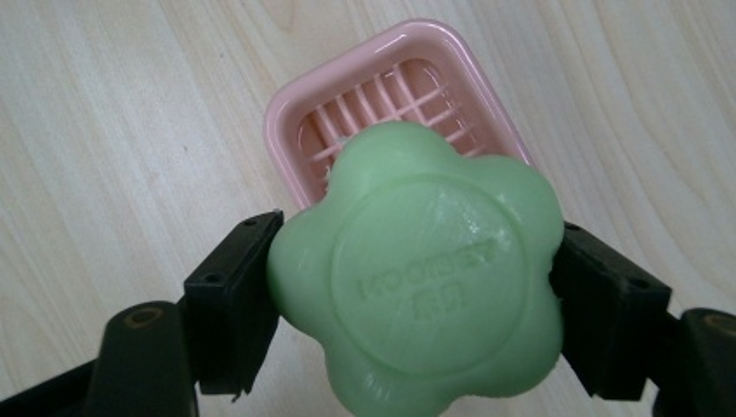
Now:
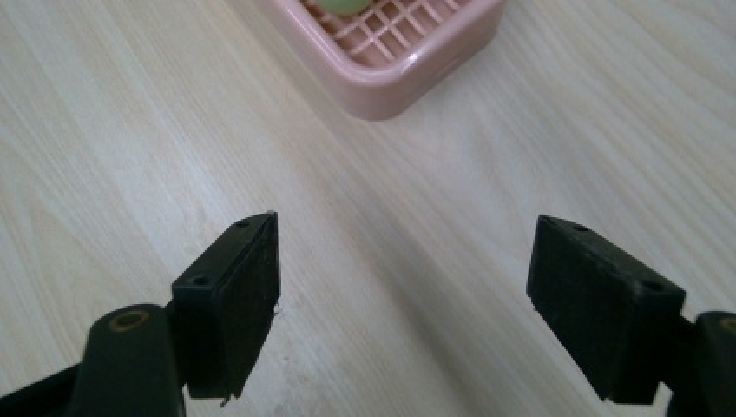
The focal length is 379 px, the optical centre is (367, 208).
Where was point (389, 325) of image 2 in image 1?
out of view
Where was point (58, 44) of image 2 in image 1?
[86, 203]
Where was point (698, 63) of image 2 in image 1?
hidden
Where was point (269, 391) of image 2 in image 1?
out of view
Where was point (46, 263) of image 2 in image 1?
out of view
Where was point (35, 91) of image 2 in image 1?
[58, 251]
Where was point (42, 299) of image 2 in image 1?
out of view
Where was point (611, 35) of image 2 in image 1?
hidden
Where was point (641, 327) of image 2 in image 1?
on the gripper
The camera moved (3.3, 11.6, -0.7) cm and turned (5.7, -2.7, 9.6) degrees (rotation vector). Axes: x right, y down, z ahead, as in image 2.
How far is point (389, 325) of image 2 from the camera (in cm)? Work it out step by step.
Match in image 1: out of view, so can't triangulate
Depth ≈ 16.2 cm
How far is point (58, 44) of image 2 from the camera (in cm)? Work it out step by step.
Match in image 1: (86, 203)
Lens distortion: small
Without the rotation = (86, 203) rotated by (-5.7, 2.7, -9.6) degrees = (116, 285)
Shift in y = 285 − 44 = 241 px
Pixels from centre = 285 − 208 = 77 px
Depth = (focal length × move down − pixels from centre × move ahead) / shift = (379 × 11.6 − 77 × (-0.7)) / 241 = (4396.4 − (-53.9)) / 241 = 4450.3 / 241 = 18.5 cm
